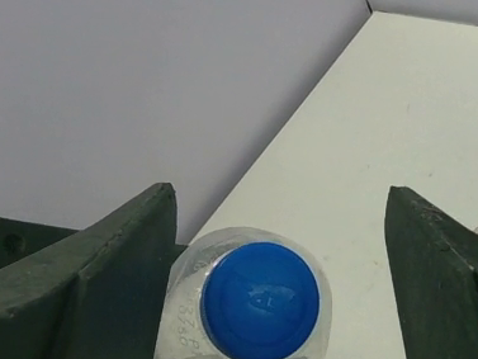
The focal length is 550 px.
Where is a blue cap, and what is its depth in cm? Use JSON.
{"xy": [261, 292], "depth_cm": 13.8}
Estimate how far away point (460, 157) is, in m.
0.748
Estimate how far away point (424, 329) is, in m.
0.104
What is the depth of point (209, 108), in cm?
84.2
